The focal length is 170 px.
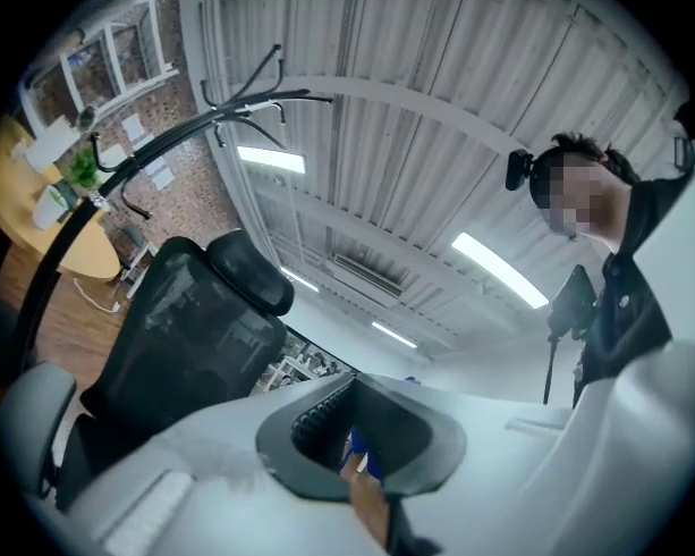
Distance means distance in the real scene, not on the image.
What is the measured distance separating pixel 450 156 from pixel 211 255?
1.884 m

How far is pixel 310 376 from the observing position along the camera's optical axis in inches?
107.06

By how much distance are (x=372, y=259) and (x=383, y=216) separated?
2.977ft

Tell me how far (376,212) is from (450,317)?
2.441 m

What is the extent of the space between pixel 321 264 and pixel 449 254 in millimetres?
2458

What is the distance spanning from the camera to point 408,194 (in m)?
1.786

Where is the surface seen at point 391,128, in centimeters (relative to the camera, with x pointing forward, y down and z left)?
(132.5, -143.8, -41.4)

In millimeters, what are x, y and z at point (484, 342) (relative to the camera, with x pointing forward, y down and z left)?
(2593, 1198, -2607)

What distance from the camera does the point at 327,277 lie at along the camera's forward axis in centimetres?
382.2

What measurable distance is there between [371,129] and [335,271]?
233.7cm

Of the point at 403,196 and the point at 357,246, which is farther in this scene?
the point at 357,246

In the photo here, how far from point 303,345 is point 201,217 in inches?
136.47

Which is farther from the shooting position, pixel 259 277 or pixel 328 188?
pixel 328 188

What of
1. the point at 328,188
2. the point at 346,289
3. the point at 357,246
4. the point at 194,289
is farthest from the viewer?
the point at 346,289

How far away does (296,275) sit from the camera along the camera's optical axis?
14.015ft

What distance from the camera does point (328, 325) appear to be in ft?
14.138

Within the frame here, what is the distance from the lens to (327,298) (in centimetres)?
448.4

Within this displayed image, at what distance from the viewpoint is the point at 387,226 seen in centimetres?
229.3

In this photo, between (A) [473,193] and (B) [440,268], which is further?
(B) [440,268]

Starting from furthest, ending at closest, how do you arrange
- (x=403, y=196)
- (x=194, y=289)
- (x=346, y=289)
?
(x=346, y=289)
(x=403, y=196)
(x=194, y=289)

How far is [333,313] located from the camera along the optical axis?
444.7 centimetres

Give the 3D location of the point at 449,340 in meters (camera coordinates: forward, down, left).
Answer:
(3.258, 1.364, -2.228)

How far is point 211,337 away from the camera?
392 mm
